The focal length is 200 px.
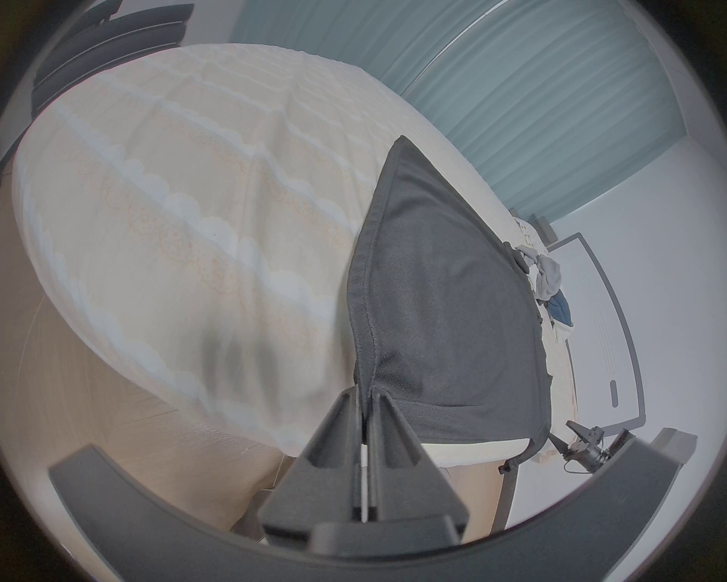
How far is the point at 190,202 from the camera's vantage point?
86mm

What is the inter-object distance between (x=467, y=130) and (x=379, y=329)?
1.669 m

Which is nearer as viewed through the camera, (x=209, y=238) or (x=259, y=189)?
(x=209, y=238)

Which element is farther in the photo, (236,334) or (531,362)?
(531,362)

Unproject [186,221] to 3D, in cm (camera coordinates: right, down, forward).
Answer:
(-9.8, -3.9, 8.3)

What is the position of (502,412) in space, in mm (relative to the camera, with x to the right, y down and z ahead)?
(192, 166, 206)

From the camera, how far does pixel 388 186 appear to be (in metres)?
0.213

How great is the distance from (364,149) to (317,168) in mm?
114

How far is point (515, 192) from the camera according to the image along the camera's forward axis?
4.339 feet

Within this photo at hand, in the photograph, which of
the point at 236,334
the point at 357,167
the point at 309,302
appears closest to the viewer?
the point at 236,334

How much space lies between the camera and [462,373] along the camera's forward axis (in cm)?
17.6

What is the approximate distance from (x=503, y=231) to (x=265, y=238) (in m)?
0.756

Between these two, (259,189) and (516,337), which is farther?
(516,337)

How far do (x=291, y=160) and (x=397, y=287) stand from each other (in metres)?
0.142

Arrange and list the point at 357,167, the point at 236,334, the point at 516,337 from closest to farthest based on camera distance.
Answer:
1. the point at 236,334
2. the point at 357,167
3. the point at 516,337

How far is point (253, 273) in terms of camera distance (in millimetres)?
97

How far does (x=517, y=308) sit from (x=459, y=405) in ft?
0.934

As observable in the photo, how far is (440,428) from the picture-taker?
14.3cm

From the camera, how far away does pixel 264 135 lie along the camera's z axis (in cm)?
13.5

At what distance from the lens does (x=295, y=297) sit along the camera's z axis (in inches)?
4.22

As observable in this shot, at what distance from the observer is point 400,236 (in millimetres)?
188

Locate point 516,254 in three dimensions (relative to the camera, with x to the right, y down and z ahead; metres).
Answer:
(0.413, -0.097, 0.438)

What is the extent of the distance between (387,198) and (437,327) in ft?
0.469
